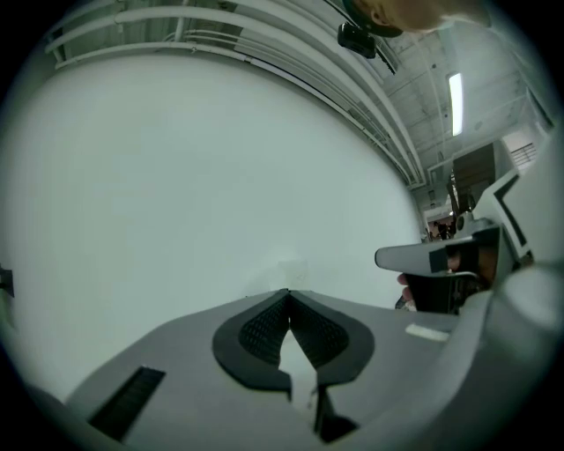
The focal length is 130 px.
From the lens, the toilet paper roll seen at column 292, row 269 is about 0.432m away.
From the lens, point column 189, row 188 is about 0.330m away.
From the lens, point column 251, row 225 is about 0.401m away.
